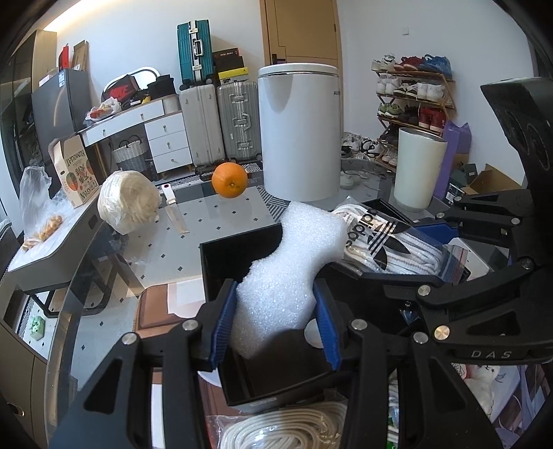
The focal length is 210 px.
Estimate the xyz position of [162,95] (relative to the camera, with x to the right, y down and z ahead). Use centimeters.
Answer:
(-93.0, -110.5, 130.2)

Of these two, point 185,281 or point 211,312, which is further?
point 185,281

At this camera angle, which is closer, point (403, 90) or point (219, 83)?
point (403, 90)

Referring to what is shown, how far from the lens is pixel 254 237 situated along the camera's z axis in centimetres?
16.3

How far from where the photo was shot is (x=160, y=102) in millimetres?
1295

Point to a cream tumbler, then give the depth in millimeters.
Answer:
(418, 169), 257 millimeters

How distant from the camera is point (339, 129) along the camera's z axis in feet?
1.032

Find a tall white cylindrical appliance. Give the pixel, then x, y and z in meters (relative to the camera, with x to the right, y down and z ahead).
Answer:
(299,131), at (0.035, -0.144, 0.286)

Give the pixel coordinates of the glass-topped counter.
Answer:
(193,221)

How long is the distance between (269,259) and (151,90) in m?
1.923

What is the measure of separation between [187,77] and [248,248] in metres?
1.799

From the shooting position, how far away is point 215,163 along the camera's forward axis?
1.754 meters

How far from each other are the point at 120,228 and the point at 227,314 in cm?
31.5

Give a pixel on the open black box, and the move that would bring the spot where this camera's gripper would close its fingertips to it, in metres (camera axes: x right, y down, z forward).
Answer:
(238, 255), offset (-0.028, -0.015, 0.033)

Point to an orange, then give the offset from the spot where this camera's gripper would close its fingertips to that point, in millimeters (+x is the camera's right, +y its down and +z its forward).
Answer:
(229, 180), offset (-75, -115, 208)

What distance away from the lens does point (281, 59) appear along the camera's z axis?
170.4cm

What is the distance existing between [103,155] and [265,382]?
2425 mm

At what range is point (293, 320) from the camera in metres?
0.097

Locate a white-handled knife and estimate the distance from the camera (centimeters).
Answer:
(174, 210), 35.3 centimeters

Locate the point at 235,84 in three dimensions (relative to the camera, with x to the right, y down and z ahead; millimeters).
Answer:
(-322, -1183, 1411)

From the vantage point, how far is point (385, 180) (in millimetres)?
407

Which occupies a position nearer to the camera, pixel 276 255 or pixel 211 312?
pixel 211 312

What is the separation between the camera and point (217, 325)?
0.253 feet
